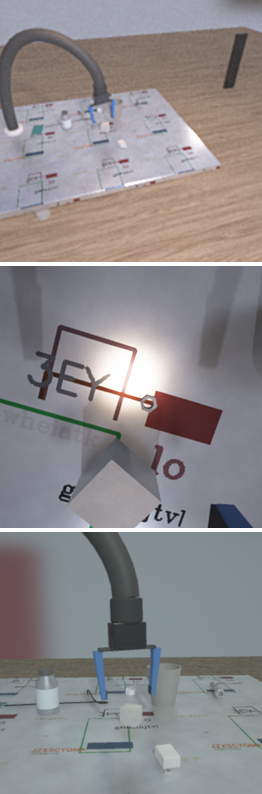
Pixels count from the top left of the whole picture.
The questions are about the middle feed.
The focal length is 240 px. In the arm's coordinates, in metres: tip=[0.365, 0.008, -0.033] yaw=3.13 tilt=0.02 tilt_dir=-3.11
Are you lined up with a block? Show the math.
Block: pixel (115, 491)
Where the gripper would land: (108, 489)
Error right in the image: about 0.004 m
Error up in the image: about -0.001 m
Image right, in the arm's axes = (cos(yaw), sin(yaw)) = (cos(3.13), sin(3.13)) = (-1.000, 0.012)
Image up, in the arm's axes = (-sin(yaw), cos(yaw)) = (-0.012, -1.000)
Move = error right * image right + error up * image up = 0.004 * (-1.000, 0.012) + (-0.001) * (-0.012, -1.000) = (-0.004, 0.001) m
New position = tip + move = (0.365, 0.008) + (-0.004, 0.001) = (0.361, 0.009) m
Length of the move = sqrt((-0.004)^2 + 0.001^2) = 0.004 m
Lined up (within 0.02 m)? 0.004 < 0.02, so yes
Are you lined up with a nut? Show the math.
Nut: pixel (152, 406)
Where the gripper would land: (108, 489)
Error right in the image: about 0.023 m
Error up in the image: about 0.038 m
Image right, in the arm's axes = (cos(yaw), sin(yaw)) = (cos(3.13), sin(3.13)) = (-1.000, 0.012)
Image up, in the arm's axes = (-sin(yaw), cos(yaw)) = (-0.012, -1.000)
Move = error right * image right + error up * image up = 0.023 * (-1.000, 0.012) + 0.038 * (-0.012, -1.000) = (-0.023, -0.038) m
New position = tip + move = (0.365, 0.008) + (-0.023, -0.038) = (0.342, -0.030) m
Length of the move = sqrt((-0.023)^2 + (-0.038)^2) = 0.044 m
Lined up (within 0.02 m)? 0.044 >= 0.02, so no
